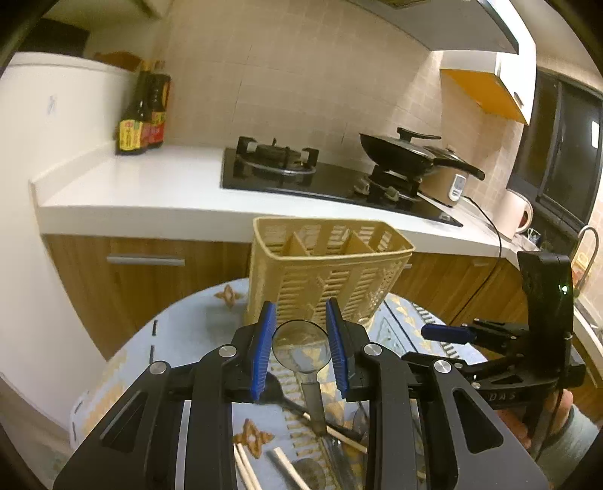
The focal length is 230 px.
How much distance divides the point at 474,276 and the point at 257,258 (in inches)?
33.34

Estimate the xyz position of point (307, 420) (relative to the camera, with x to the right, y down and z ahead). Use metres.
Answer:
(0.005, 0.176, 0.193)

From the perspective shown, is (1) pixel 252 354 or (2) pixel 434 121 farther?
(2) pixel 434 121

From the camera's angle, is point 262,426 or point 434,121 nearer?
point 262,426

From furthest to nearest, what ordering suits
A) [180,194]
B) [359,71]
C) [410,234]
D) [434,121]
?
[434,121]
[359,71]
[410,234]
[180,194]

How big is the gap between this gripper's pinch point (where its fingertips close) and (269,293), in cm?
8.1

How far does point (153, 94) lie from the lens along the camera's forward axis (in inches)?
17.76

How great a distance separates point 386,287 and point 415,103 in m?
1.019

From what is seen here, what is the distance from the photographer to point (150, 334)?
0.226 metres

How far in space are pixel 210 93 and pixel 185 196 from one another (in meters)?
0.580

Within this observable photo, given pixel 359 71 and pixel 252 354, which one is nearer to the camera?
pixel 252 354

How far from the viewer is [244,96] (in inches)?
26.21

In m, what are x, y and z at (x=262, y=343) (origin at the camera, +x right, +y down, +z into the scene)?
(-0.016, 0.037, 0.085)

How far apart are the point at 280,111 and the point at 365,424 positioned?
0.894 metres

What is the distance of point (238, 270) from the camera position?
1.200ft

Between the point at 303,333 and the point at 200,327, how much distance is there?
0.196 m

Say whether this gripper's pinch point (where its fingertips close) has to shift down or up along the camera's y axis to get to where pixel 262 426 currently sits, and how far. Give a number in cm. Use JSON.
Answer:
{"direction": "down", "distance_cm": 13.9}

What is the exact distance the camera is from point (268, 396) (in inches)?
8.22

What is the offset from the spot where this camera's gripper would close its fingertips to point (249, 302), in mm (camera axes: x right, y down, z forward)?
(-61, 26, 131)

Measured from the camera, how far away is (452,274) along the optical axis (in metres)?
0.626

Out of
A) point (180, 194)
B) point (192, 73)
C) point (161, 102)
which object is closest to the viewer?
point (180, 194)

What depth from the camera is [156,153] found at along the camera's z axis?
505mm

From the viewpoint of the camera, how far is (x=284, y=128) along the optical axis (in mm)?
779

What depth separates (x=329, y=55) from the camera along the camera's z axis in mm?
644

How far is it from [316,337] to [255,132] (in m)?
0.814

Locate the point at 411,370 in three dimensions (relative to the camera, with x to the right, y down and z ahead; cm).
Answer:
(3.9, 4.3, 6.9)

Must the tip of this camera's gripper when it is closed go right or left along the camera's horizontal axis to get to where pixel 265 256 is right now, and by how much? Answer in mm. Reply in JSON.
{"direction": "left", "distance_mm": 29}
